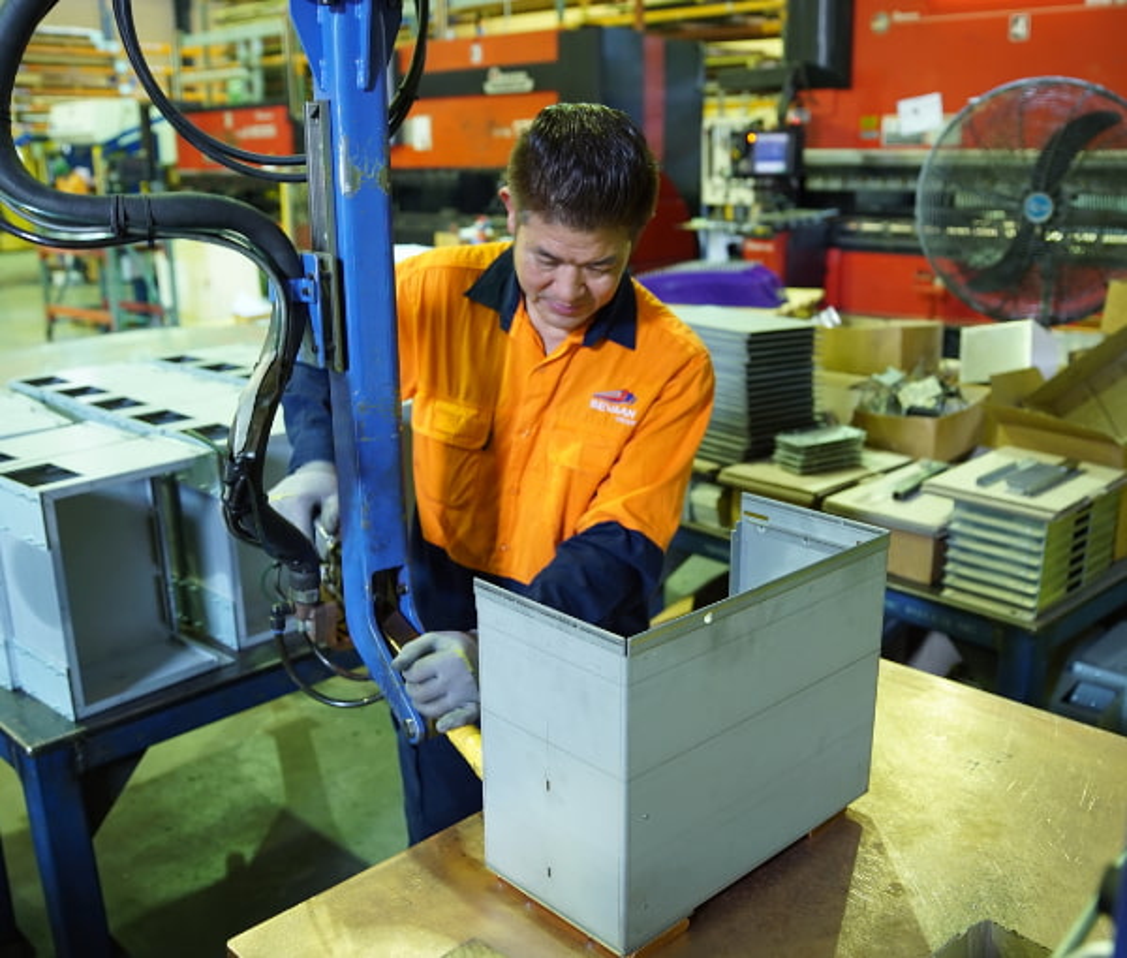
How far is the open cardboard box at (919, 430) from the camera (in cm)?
260.0
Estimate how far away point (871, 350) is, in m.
2.986
